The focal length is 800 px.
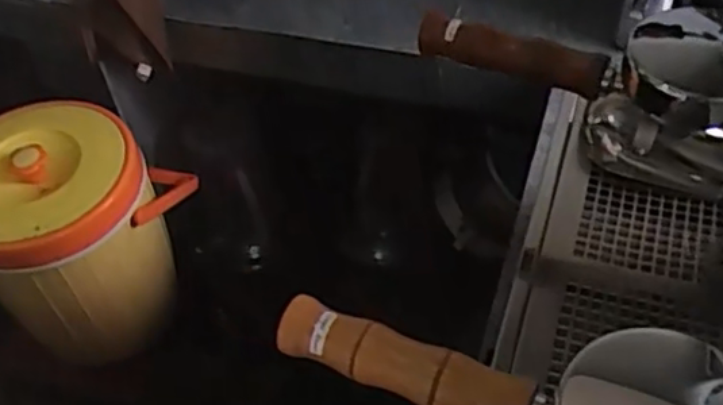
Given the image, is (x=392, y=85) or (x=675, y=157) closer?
(x=675, y=157)

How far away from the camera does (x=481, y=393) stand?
39.6 centimetres

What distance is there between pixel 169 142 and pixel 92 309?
1.070 feet

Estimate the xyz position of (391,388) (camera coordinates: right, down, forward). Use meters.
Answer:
(0.015, 0.097, 0.413)

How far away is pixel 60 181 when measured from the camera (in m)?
1.186

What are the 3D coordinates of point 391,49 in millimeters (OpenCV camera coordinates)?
(40, -209, 1093)

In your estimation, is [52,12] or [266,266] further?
[266,266]

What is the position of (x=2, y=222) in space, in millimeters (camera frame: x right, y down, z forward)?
(-519, 28, 1144)

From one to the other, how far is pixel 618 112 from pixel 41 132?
91.4cm

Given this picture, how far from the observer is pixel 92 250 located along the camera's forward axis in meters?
1.146

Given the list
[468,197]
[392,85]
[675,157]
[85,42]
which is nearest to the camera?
[675,157]

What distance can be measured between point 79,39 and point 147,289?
432 mm

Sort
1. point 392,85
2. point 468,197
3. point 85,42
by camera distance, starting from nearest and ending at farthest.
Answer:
1. point 392,85
2. point 85,42
3. point 468,197

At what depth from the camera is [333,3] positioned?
1.182 metres

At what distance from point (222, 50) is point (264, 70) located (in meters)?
0.068

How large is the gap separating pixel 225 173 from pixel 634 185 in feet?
3.018

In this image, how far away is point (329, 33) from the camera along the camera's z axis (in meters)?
1.132

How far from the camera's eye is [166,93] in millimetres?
1322

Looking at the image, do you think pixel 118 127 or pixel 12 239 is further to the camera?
pixel 118 127

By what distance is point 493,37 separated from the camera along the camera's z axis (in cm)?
59.5

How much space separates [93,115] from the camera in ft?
4.121

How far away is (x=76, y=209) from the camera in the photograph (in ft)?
3.771

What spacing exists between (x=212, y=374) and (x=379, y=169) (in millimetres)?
575
